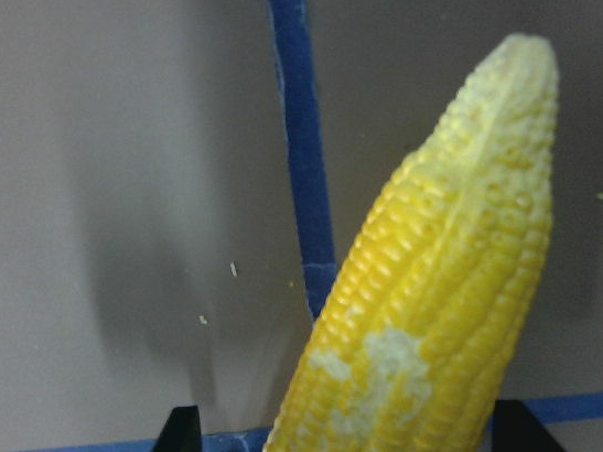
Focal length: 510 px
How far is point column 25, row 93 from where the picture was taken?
0.142m
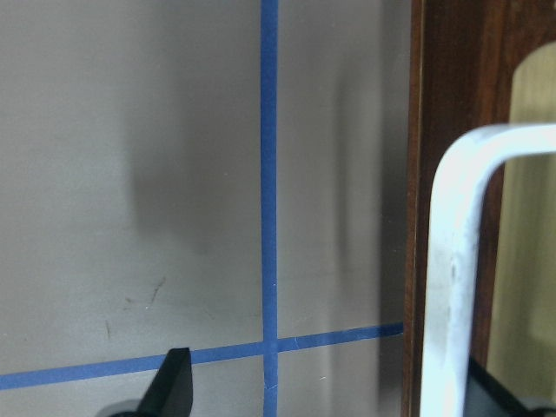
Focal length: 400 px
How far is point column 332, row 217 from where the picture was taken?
0.269m
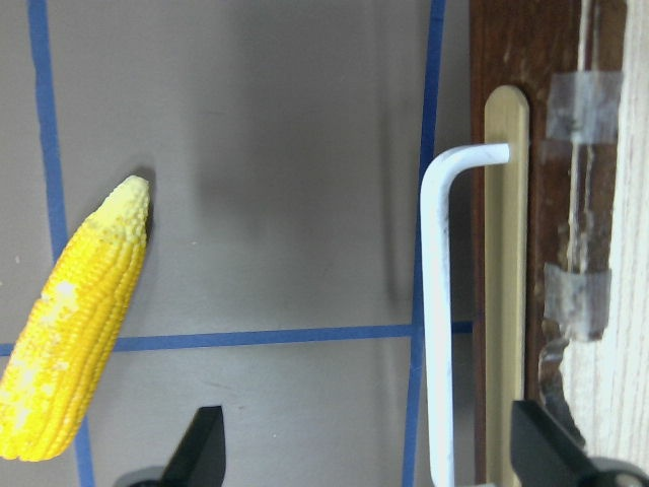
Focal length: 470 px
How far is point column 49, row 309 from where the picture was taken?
0.269m
